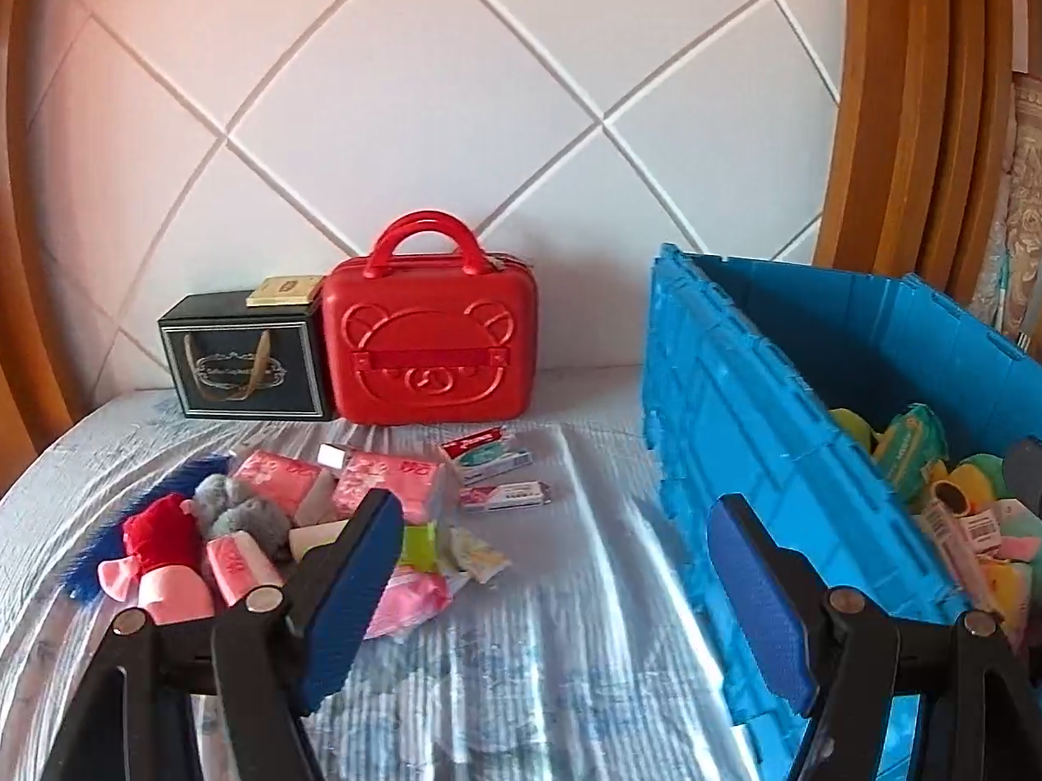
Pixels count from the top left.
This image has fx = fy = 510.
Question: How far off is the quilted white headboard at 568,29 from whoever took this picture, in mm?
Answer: 639 millimetres

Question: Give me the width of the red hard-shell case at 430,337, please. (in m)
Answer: 0.286 metres

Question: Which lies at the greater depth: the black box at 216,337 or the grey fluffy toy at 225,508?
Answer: the black box

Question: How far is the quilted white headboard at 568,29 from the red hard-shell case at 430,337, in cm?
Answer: 50.4 centimetres

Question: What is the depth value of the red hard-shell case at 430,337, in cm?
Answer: 64.6 centimetres

